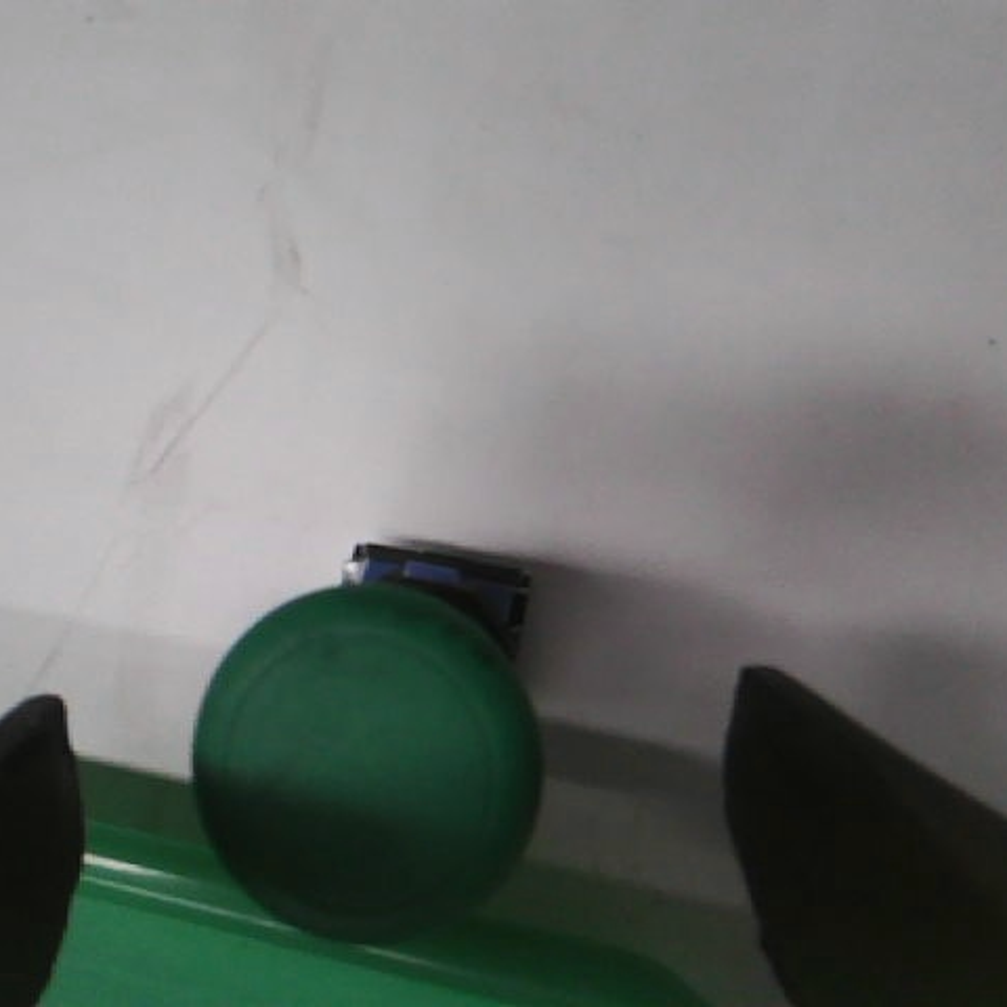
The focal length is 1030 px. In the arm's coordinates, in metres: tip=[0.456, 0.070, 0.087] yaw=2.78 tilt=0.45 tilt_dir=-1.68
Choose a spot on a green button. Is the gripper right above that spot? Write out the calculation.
Green button: at (368, 764)
Where the gripper would land: (418, 762)
Gap right in the picture ~ -0.005 m
Gap up in the picture ~ 0.001 m
Picture right, in the arm's axes = (cos(yaw), sin(yaw)) = (cos(2.78), sin(2.78)) = (-0.935, 0.354)
Picture up, in the arm's axes = (-sin(yaw), cos(yaw)) = (-0.354, -0.935)
Move = gap right * picture right + gap up * picture up = -0.005 * (-0.935, 0.354) + 0.001 * (-0.354, -0.935) = (0.004, -0.003) m
New position = tip + move = (0.456, 0.070) + (0.004, -0.003) = (0.460, 0.067) m
Length of the move = sqrt(0.004**2 + (-0.003)**2) = 0.005 m
Lined up (within 0.02 m)? 0.005 < 0.02, so yes
